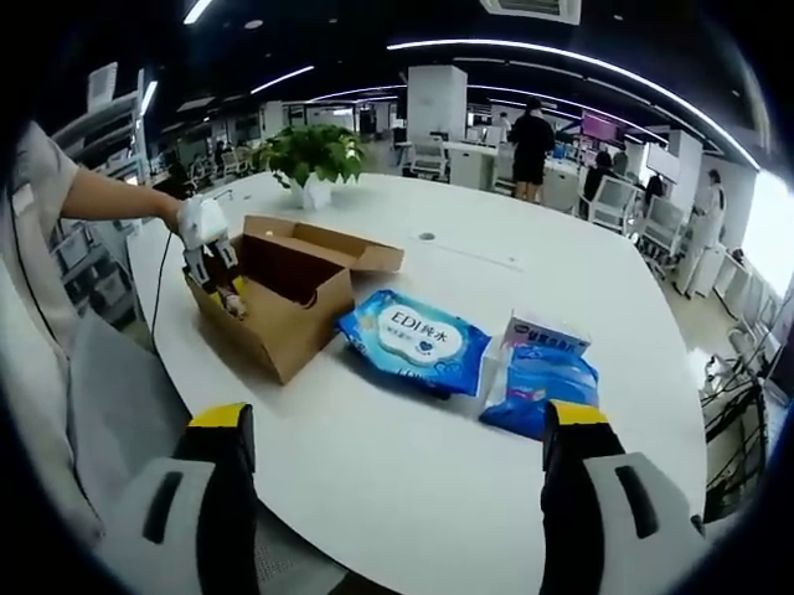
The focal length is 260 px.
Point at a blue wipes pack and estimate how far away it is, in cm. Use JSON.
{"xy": [406, 337], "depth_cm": 31.1}
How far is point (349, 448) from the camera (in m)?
0.23
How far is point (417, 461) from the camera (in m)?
0.22
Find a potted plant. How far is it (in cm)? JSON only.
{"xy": [307, 158], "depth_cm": 68.2}
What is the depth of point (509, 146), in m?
2.48
